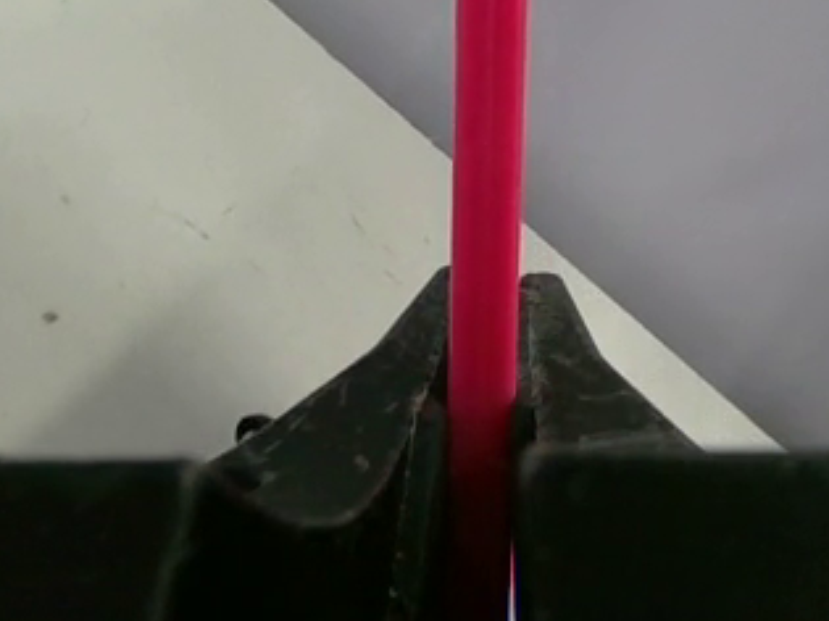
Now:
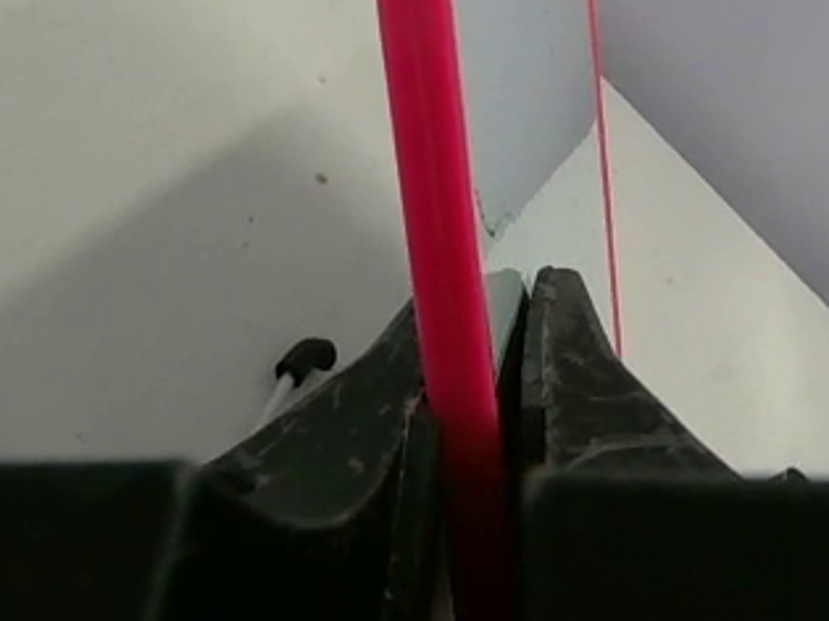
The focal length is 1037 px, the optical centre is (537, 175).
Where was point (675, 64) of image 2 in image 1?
hidden
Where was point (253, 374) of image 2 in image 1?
out of view
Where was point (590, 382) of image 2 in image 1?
on the gripper
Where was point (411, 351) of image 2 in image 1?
on the gripper
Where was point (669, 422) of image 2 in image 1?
on the gripper
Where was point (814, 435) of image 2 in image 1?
hidden
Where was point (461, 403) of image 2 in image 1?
on the gripper
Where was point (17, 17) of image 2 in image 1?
out of view
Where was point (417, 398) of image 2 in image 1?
on the gripper
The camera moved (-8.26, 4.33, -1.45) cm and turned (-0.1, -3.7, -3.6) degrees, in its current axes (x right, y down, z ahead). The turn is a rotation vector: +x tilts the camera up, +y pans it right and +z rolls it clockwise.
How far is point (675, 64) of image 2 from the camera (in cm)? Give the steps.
Same point in image 1: hidden, so can't triangulate
Depth by eye ≈ 84.3 cm
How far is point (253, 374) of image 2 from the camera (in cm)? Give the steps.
Same point in image 1: out of view, so can't triangulate
Depth by eye ≈ 33.8 cm
